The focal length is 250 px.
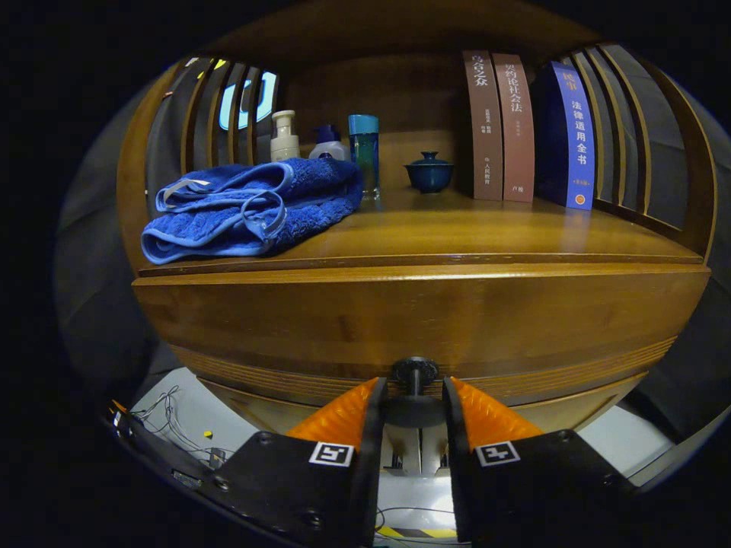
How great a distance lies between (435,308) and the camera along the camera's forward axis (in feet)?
0.355

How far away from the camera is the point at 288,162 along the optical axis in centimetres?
15.0

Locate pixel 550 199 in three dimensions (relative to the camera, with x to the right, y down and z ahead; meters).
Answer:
(0.246, -0.125, 0.257)

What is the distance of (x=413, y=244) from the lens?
12.8cm

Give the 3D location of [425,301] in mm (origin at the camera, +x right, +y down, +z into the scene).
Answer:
(26, 14, 107)

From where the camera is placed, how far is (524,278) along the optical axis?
9.3 cm

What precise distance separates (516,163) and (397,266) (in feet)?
0.807

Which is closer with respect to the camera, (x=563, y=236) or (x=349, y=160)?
(x=563, y=236)

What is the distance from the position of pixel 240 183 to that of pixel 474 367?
0.215 metres

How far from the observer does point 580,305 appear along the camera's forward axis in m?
0.091

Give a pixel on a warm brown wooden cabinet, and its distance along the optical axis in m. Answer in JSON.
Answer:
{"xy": [419, 320], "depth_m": 0.113}

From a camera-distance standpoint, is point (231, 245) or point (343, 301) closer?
point (343, 301)

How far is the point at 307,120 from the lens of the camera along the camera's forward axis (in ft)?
1.264

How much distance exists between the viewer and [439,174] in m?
0.299

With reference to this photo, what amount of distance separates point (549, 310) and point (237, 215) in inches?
7.40

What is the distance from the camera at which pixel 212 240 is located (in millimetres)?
145

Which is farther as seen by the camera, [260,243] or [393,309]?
[260,243]

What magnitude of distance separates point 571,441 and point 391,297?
10.0 centimetres
